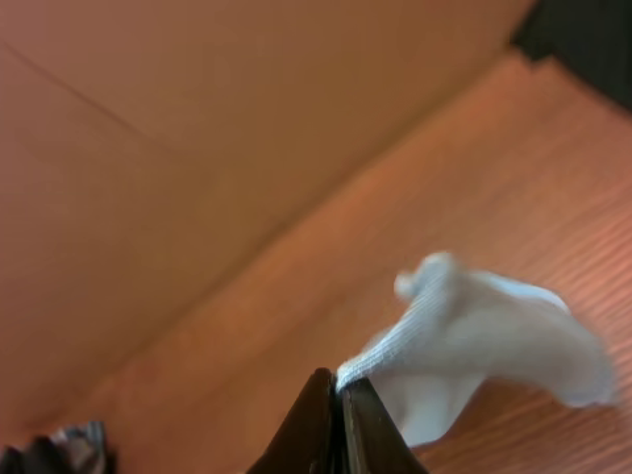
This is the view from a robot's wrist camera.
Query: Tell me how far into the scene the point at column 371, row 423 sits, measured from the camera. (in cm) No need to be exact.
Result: 7 centimetres or so.
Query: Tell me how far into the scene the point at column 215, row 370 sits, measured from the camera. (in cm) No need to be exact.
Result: 65 centimetres or so.
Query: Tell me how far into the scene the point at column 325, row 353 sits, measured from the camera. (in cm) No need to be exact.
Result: 55 centimetres or so.
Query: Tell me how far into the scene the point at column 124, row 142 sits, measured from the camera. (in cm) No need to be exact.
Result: 50 centimetres or so.
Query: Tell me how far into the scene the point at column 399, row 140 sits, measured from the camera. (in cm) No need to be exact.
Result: 62 centimetres or so.
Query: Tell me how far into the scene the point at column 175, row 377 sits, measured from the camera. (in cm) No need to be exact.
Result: 70 centimetres or so.
